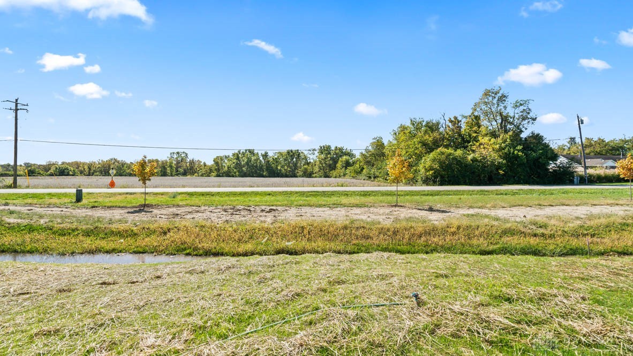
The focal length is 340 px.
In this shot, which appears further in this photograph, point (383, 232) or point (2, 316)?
point (383, 232)

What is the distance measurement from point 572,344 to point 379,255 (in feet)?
14.2

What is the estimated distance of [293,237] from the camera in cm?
1153

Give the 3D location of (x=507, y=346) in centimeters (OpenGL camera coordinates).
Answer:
(196, -173, -348)

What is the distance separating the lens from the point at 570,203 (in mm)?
19859

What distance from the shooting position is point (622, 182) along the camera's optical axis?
44750 millimetres

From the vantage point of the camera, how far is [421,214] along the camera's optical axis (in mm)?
16328

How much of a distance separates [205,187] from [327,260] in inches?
1251

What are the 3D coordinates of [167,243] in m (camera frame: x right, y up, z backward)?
(-4.91, -2.15, -11.17)

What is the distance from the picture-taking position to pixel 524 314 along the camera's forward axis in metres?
4.04

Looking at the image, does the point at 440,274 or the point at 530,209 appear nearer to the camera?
the point at 440,274

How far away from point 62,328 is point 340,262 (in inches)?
178

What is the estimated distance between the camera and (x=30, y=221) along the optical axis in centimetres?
1416

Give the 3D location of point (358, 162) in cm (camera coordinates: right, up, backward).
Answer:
(831, 311, -6800)

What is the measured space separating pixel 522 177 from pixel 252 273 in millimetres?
45252

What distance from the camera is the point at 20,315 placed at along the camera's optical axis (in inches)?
166

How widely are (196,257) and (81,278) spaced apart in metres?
4.39

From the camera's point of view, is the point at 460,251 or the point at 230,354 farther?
the point at 460,251

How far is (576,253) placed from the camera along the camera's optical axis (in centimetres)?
960

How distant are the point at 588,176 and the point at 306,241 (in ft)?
166

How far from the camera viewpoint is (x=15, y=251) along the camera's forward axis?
10.6 meters

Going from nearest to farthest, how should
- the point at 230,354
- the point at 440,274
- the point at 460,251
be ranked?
the point at 230,354
the point at 440,274
the point at 460,251

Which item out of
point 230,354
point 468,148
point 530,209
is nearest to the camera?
point 230,354
